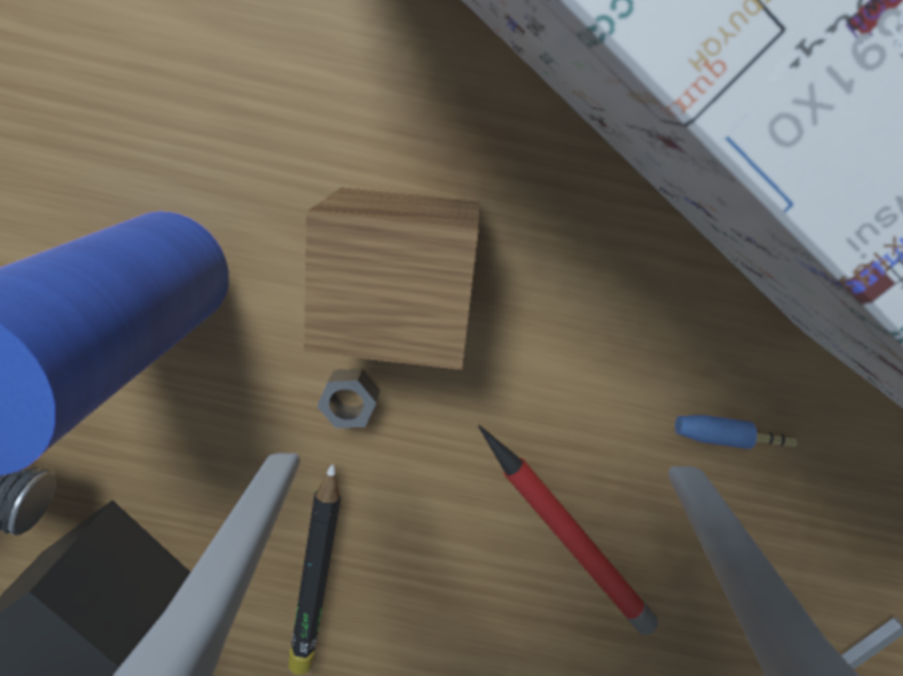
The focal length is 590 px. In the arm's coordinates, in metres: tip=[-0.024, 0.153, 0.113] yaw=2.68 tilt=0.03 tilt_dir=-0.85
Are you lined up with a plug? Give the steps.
Plug: pixel (728, 432)
Going straight down, the gripper lands at: (483, 351)
Gap right in the image ≈ 0.074 m
Gap up in the image ≈ -0.020 m
Image right, in the arm's axes = (cos(yaw), sin(yaw)) = (cos(2.68), sin(2.68)) = (-0.895, 0.445)
Image up, in the arm's axes = (-sin(yaw), cos(yaw)) = (-0.445, -0.895)
Move = gap right × image right + gap up × image up = 0.074 × (-0.895, 0.445) + (-0.020) × (-0.445, -0.895) = (-0.057, 0.051) m
New position = tip + move = (-0.024, 0.153) + (-0.057, 0.051) = (-0.081, 0.204) m
Distance to move = √((-0.057)² + 0.051²) = 0.076 m
Lined up (within 0.02 m)? 0.076 ≥ 0.02, so no
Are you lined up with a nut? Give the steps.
Nut: pixel (343, 410)
Going straight down, the gripper lands at: (483, 351)
Gap right in the image ≈ -0.043 m
Gap up in the image ≈ -0.020 m
Image right, in the arm's axes = (cos(yaw), sin(yaw)) = (cos(2.68), sin(2.68)) = (-0.895, 0.445)
Image up, in the arm's axes = (-sin(yaw), cos(yaw)) = (-0.445, -0.895)
Move = gap right × image right + gap up × image up = -0.043 × (-0.895, 0.445) + (-0.020) × (-0.445, -0.895) = (0.047, -0.001) m
New position = tip + move = (-0.024, 0.153) + (0.047, -0.001) = (0.023, 0.152) m
Distance to move = √(0.047² + (-0.001)²) = 0.047 m
Lined up (within 0.02 m)? 0.047 ≥ 0.02, so no
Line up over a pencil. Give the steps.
Pencil: pixel (315, 574)
Going straight down, the gripper lands at: (483, 351)
Gap right in the image ≈ -0.054 m
Gap up in the image ≈ -0.082 m
Image right, in the arm's axes = (cos(yaw), sin(yaw)) = (cos(2.68), sin(2.68)) = (-0.895, 0.445)
Image up, in the arm's axes = (-sin(yaw), cos(yaw)) = (-0.445, -0.895)
Move = gap right × image right + gap up × image up = -0.054 × (-0.895, 0.445) + (-0.082) × (-0.445, -0.895) = (0.085, 0.049) m
New position = tip + move = (-0.024, 0.153) + (0.085, 0.049) = (0.061, 0.202) m
Distance to move = √(0.085² + 0.049²) = 0.098 m
Lined up already (within 0.02 m)? 0.098 ≥ 0.02, so no
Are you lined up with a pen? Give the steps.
Pen: pixel (572, 537)
Going straight down, the gripper lands at: (483, 351)
Gap right in the image ≈ 0.031 m
Gap up in the image ≈ -0.060 m
Image right, in the arm's axes = (cos(yaw), sin(yaw)) = (cos(2.68), sin(2.68)) = (-0.895, 0.445)
Image up, in the arm's axes = (-sin(yaw), cos(yaw)) = (-0.445, -0.895)
Move = gap right × image right + gap up × image up = 0.031 × (-0.895, 0.445) + (-0.060) × (-0.445, -0.895) = (-0.001, 0.067) m
New position = tip + move = (-0.024, 0.153) + (-0.001, 0.067) = (-0.025, 0.220) m
Distance to move = √((-0.001)² + 0.067²) = 0.067 m
Lined up (within 0.02 m)? 0.067 ≥ 0.02, so no
